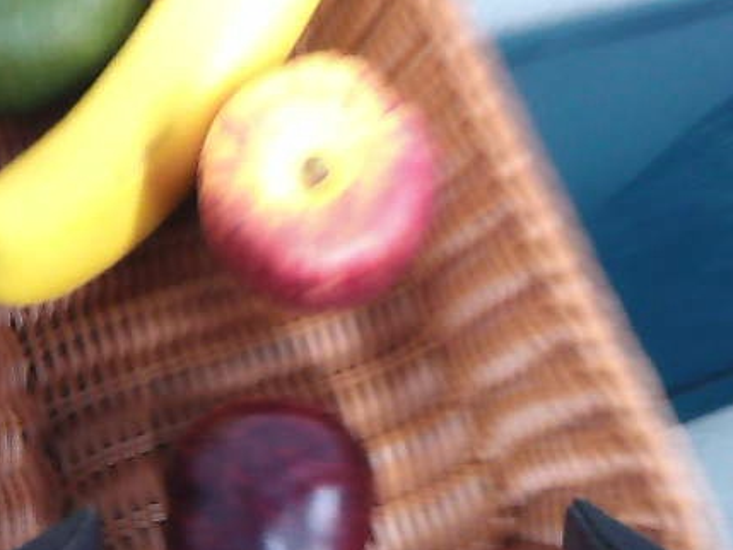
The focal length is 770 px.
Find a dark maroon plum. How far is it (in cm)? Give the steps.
Location: (267, 477)
Endpoints: (170, 512), (369, 512)
Size in pixels = 369 - 170 = 199 px
Physical size ≈ 5.2 cm
Distance = focal length × physical size / size in pixels = 770 × 5.2 / 199 = 20.1 cm
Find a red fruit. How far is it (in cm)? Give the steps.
Location: (316, 156)
Endpoints: (316, 55), (316, 306)
Size in pixels = 306 - 55 = 251 px
Physical size ≈ 7.3 cm
Distance = focal length × physical size / size in pixels = 770 × 7.3 / 251 = 22.4 cm
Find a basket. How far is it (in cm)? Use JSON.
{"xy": [496, 392], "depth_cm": 25.1}
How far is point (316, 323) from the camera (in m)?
0.271
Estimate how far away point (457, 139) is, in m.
0.245
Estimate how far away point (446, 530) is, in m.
0.258
